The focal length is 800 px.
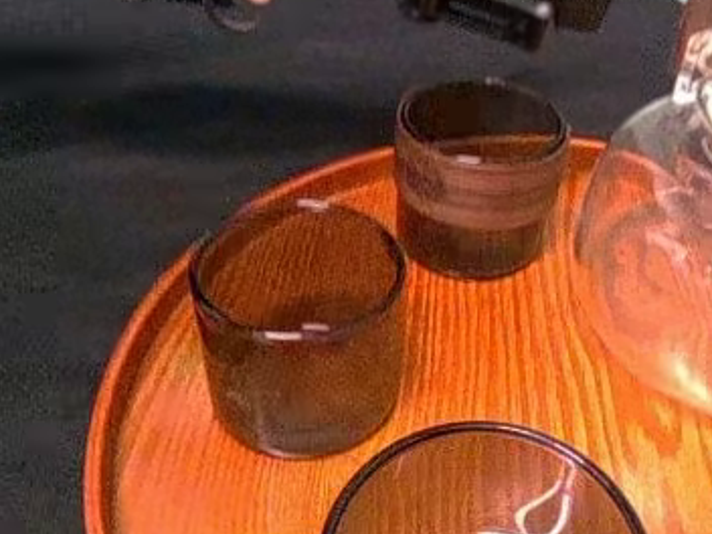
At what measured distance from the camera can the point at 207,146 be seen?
0.43 meters

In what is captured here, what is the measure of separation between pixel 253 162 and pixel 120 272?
0.323 feet

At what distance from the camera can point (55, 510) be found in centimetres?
25.7

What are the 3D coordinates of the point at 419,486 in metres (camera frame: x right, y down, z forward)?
(0.015, 0.051, 0.183)

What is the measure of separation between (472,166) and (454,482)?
0.486 feet

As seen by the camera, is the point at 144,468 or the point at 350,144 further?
the point at 350,144

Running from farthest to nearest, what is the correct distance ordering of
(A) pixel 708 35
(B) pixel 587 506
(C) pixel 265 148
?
1. (C) pixel 265 148
2. (A) pixel 708 35
3. (B) pixel 587 506

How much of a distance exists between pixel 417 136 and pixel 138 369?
14.9cm

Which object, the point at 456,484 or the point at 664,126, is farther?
the point at 664,126

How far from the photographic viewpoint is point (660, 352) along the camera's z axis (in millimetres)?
266

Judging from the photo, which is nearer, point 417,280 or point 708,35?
point 708,35

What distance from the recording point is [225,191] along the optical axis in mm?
396

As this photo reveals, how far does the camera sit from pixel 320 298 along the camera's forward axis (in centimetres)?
30.0

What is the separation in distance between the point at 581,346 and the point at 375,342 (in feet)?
0.33

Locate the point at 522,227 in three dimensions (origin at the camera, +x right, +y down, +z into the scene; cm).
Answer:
(6.8, -1.6, 32.1)

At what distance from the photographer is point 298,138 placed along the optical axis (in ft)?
1.43

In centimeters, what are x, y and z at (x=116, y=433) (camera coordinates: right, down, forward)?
(-8.0, 5.7, 27.4)

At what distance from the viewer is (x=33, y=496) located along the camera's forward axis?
10.29 inches

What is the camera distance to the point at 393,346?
25.8 cm

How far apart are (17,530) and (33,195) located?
18.8 cm

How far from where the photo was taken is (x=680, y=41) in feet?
0.97

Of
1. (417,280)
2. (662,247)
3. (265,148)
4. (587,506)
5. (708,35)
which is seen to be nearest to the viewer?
(587,506)
